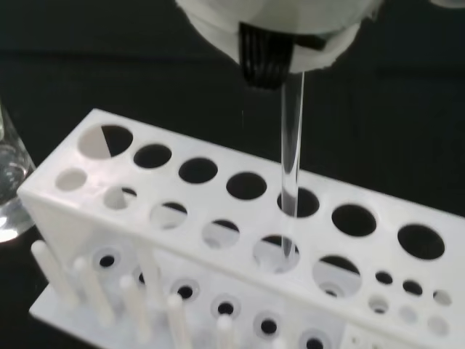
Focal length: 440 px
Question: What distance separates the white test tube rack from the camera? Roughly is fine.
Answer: about 21cm

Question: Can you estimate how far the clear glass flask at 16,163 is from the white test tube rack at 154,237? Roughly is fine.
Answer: about 14cm

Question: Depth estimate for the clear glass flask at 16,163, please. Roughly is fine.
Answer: about 29cm

